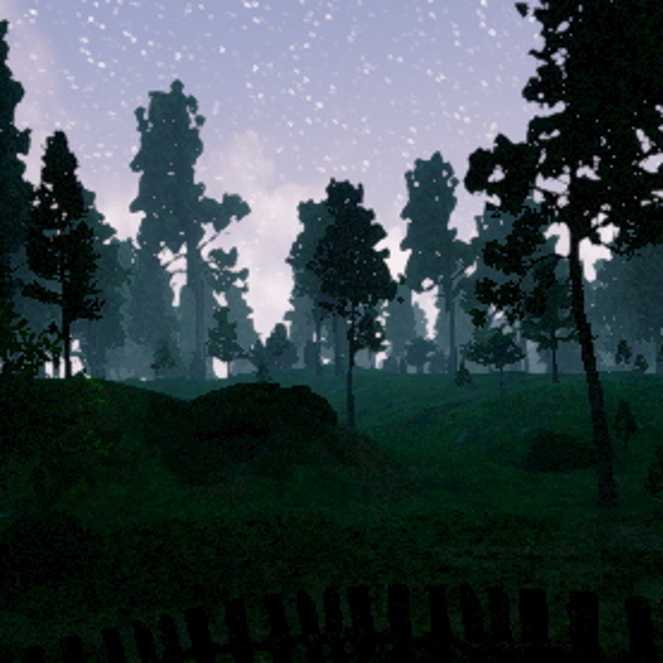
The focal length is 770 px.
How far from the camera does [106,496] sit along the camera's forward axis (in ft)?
132

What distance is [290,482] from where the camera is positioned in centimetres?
4189

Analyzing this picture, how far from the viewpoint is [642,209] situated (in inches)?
1647

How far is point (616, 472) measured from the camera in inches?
1955

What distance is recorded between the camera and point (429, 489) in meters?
44.9

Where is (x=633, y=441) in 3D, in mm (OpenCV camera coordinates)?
(22873, 8567, 58364)

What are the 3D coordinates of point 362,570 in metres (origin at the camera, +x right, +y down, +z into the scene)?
(1.20, 8.97, 27.61)

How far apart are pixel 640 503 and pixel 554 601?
66.0 ft

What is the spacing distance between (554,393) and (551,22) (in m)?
40.1

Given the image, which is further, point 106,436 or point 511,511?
point 106,436

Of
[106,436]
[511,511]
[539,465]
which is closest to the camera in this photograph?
[511,511]

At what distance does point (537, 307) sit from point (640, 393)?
113ft

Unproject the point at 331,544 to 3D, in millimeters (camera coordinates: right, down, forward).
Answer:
(28, 9081, 31547)

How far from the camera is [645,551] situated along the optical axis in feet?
90.6

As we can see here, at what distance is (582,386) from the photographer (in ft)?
253

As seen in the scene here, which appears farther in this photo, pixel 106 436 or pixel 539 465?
pixel 539 465

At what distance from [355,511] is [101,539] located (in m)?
13.1

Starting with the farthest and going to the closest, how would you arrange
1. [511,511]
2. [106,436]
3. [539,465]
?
[539,465]
[106,436]
[511,511]

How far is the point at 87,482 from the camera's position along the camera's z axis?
4116cm

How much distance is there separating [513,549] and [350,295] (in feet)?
155

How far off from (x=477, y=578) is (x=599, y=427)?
56.5 feet

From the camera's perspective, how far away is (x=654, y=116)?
43.1 metres
